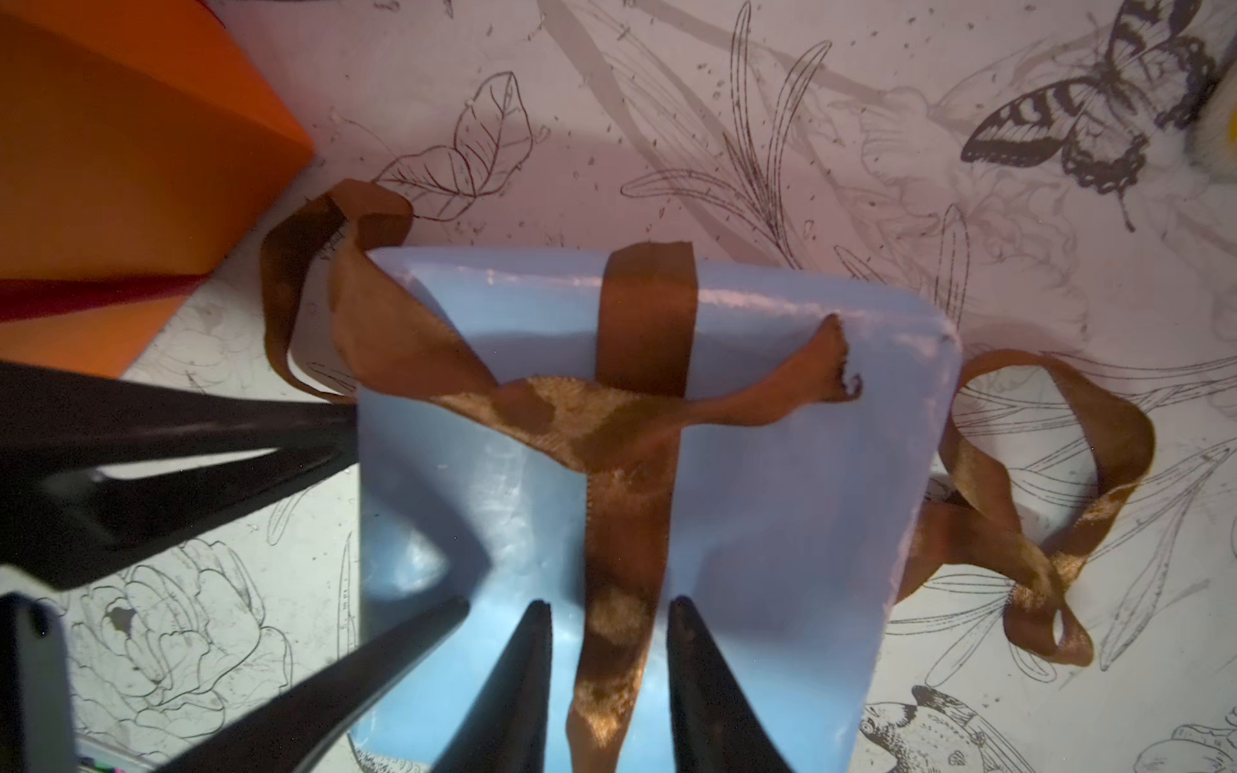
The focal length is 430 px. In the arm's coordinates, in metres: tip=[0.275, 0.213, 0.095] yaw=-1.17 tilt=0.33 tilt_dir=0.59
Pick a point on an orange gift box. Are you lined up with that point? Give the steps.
Orange gift box: at (152, 146)
Where the gripper would land: (612, 609)
Offset right in the image ≈ -0.126 m
Offset up in the image ≈ 0.105 m
Image right, in the arm's axes = (cos(yaw), sin(yaw)) = (cos(-1.17), sin(-1.17)) = (0.390, -0.921)
Image up, in the arm's axes = (-sin(yaw), cos(yaw)) = (0.921, 0.390)
Move = offset right × image right + offset up × image up = -0.126 × (0.390, -0.921) + 0.105 × (0.921, 0.390) = (0.048, 0.157) m
New position = tip + move = (0.275, 0.213) + (0.048, 0.157) = (0.323, 0.370) m
Length of the move = √(0.048² + 0.157²) = 0.164 m
Lined up (within 0.02 m)? 0.164 ≥ 0.02, so no
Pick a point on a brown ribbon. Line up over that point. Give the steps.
Brown ribbon: at (603, 425)
Where the gripper would land: (612, 609)
Offset right in the image ≈ -0.002 m
Offset up in the image ≈ 0.041 m
Image right, in the arm's axes = (cos(yaw), sin(yaw)) = (cos(-1.17), sin(-1.17)) = (0.390, -0.921)
Image up, in the arm's axes = (-sin(yaw), cos(yaw)) = (0.921, 0.390)
Move = offset right × image right + offset up × image up = -0.002 × (0.390, -0.921) + 0.041 × (0.921, 0.390) = (0.037, 0.018) m
New position = tip + move = (0.275, 0.213) + (0.037, 0.018) = (0.312, 0.231) m
Length of the move = √(0.037² + 0.018²) = 0.041 m
Lined up to begin with (within 0.02 m)? 0.041 ≥ 0.02, so no
